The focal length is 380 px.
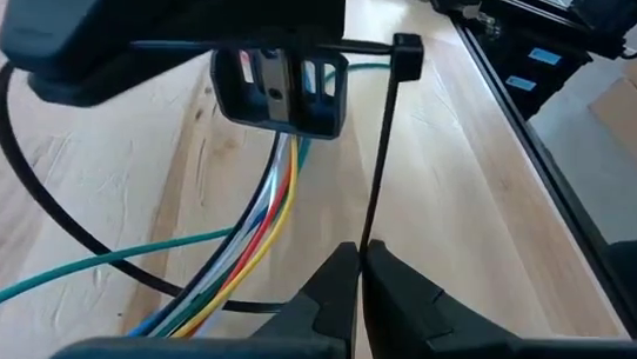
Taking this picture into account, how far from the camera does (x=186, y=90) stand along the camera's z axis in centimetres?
20.6

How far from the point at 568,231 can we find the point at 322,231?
0.165 metres

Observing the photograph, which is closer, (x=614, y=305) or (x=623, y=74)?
(x=614, y=305)

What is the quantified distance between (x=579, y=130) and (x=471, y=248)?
2552 mm

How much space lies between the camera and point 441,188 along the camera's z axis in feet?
0.725

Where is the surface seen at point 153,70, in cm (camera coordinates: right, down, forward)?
(-3.5, -2.3, 8.2)

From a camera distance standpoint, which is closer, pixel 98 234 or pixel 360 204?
pixel 98 234

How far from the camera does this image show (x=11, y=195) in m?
0.139

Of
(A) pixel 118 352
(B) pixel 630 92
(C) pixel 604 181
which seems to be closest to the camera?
(A) pixel 118 352

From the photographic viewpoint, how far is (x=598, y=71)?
2.576 meters

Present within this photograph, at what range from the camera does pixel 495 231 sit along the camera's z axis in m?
0.212

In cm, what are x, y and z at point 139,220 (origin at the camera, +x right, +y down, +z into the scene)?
(-7.0, 1.6, 14.9)

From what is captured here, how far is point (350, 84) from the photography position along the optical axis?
10.34 inches

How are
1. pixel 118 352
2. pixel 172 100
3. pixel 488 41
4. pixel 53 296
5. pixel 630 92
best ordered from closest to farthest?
1. pixel 118 352
2. pixel 53 296
3. pixel 172 100
4. pixel 488 41
5. pixel 630 92

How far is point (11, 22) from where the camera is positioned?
2.91 inches

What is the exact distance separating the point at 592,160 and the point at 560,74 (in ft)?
6.336

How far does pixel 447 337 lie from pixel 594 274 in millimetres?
215

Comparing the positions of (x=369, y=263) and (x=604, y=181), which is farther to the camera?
(x=604, y=181)

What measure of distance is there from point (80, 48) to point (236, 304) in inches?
3.96

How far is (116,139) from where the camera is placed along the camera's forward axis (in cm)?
17.1

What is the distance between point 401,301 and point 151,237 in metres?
0.111

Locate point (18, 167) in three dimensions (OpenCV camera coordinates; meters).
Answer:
(-0.116, -0.005, 0.147)

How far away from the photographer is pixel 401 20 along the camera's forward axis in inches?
14.04
